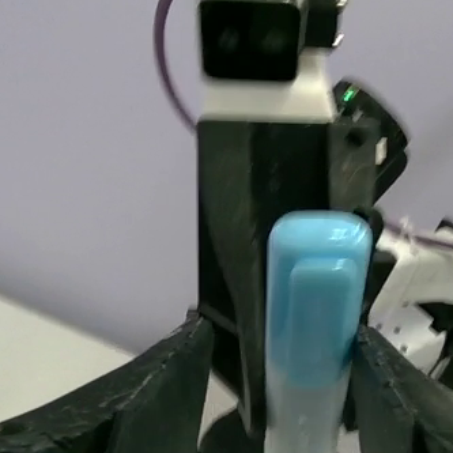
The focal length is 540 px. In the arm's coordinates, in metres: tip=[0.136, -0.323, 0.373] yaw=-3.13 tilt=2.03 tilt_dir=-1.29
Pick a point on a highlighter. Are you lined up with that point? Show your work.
Highlighter: pixel (319, 248)
Spot straight below the gripper: (264, 359)
Gap right in the picture ≈ -0.005 m (measured parallel to the ground, though from here the point appears right of the landing spot)
Gap up in the picture ≈ -0.019 m (measured parallel to the ground, though from here the point appears above the landing spot)
Picture right, in the arm's axes = (cos(yaw), sin(yaw)) = (cos(-3.13), sin(-3.13)) = (-1.000, -0.012)
Picture up, in the arm's axes = (-sin(yaw), cos(yaw)) = (0.012, -1.000)
Move = gap right × picture right + gap up × picture up = -0.005 × (-1.000, -0.012) + (-0.019) × (0.012, -1.000) = (0.005, 0.019) m
Goal = tip + move = (0.136, -0.323) + (0.005, 0.019) = (0.141, -0.304) m
Length of the move = √(0.005² + 0.019²) = 0.01965 m
Lined up (within 0.02 m)? 0.01965 < 0.02, so yes
